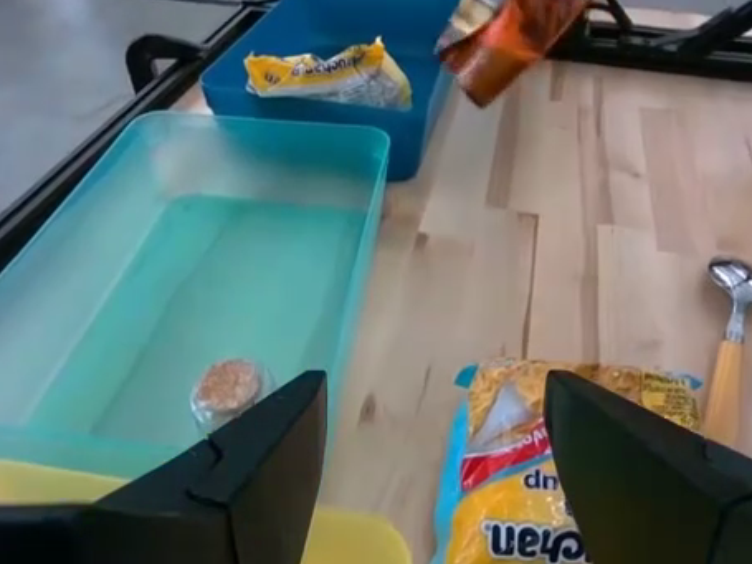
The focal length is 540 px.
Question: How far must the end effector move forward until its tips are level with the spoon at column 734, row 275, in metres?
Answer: 0.247 m

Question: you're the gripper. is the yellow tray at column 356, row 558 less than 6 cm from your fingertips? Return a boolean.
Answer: false

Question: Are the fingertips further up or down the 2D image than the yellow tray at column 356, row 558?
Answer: up

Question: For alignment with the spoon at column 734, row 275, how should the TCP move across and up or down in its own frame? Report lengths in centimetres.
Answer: right: 22.1 cm, down: 5.3 cm

